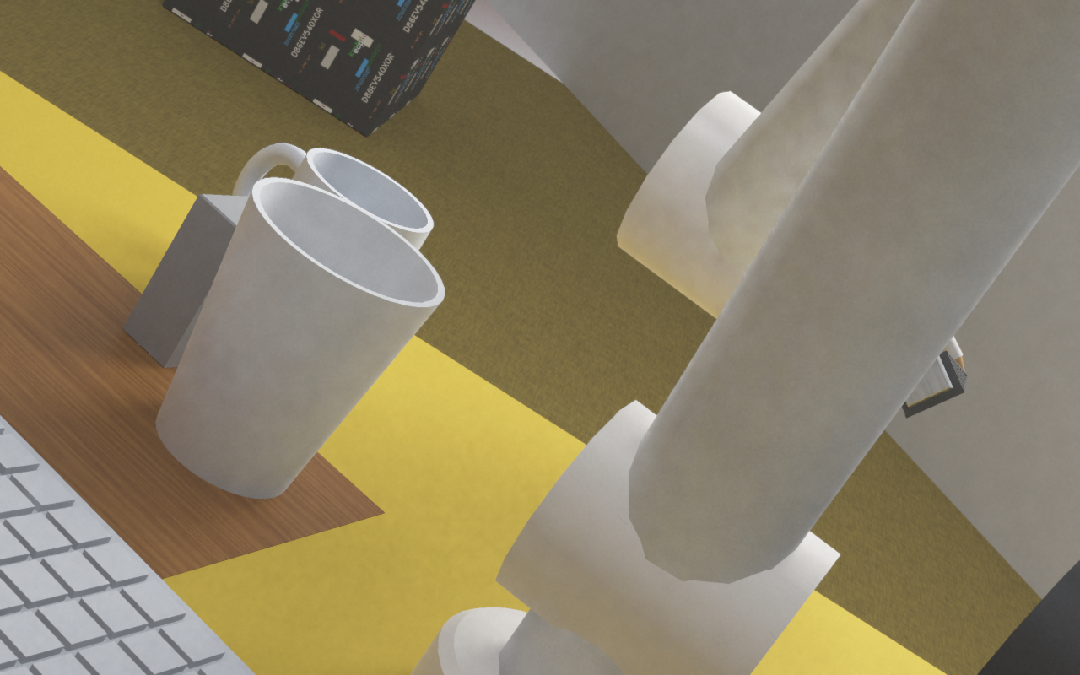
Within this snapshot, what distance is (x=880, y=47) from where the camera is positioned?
0.559m

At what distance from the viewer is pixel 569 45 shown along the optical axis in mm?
5150

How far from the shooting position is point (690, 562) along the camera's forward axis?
58.7 centimetres

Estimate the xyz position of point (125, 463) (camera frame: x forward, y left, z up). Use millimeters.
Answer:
(690, 154, -47)

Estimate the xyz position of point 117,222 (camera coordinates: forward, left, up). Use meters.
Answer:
(0.872, 0.198, 0.054)

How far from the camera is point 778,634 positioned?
1.923 feet

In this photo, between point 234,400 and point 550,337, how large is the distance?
2590mm

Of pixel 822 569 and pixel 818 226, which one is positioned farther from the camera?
pixel 822 569

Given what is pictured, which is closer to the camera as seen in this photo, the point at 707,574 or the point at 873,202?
the point at 873,202

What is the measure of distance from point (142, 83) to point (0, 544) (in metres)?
2.740

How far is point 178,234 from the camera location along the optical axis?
0.764 m

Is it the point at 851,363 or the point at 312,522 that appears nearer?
the point at 851,363

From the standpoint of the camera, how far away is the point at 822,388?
1.760ft

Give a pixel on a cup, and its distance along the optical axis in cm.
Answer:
[291, 336], 68.1 cm

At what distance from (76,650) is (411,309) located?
0.191 meters

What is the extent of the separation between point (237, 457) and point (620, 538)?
0.590 feet

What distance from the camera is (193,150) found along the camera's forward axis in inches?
121.09

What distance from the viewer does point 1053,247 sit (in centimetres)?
376.9
